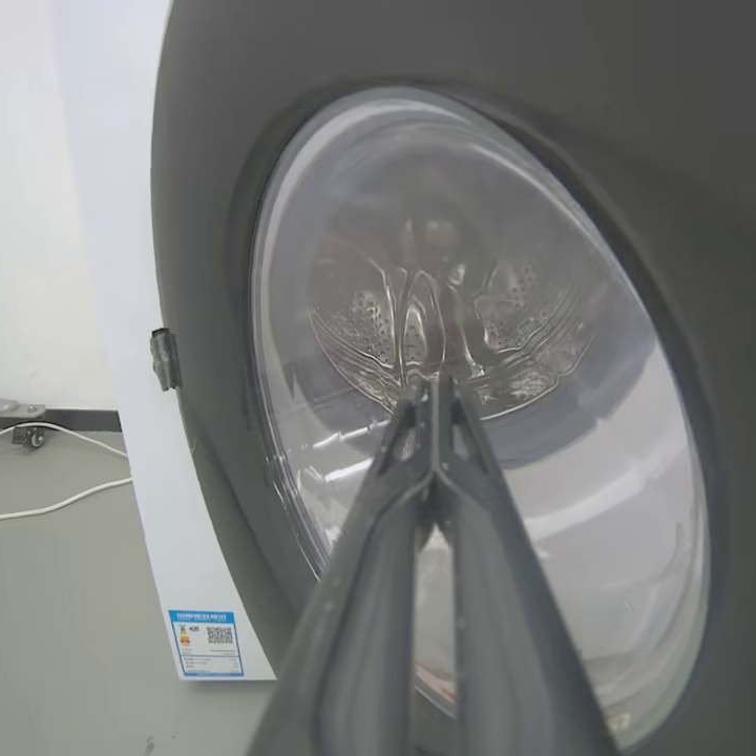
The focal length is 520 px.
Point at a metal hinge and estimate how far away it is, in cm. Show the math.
Pixel: (161, 339)
Opposite edges: (160, 328), (168, 390)
Size in the image = √((168 - 160)² + (390 - 328)²) = 63 px
Actual size ≈ 4.8 cm
Distance from the camera = focal length · actual size / size in the image = 520 · 4.8 / 63 = 39.6 cm
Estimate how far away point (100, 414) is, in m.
1.079
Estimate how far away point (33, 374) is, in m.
1.021
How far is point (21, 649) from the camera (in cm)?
63.8
